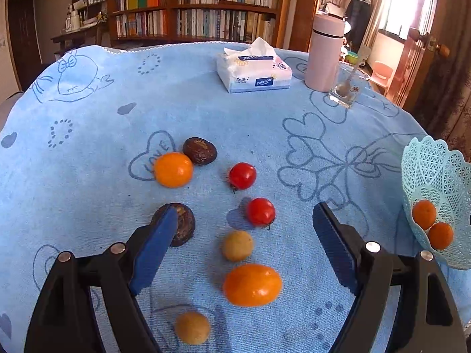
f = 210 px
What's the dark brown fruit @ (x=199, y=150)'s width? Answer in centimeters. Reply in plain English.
The width across the dark brown fruit @ (x=199, y=150) works out to 3.9 cm.

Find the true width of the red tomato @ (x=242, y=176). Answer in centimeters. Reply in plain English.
The breadth of the red tomato @ (x=242, y=176) is about 2.6 cm.

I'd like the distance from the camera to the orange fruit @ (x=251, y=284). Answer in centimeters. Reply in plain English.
Along the camera's viewing axis, the orange fruit @ (x=251, y=284) is 12.3 cm out.

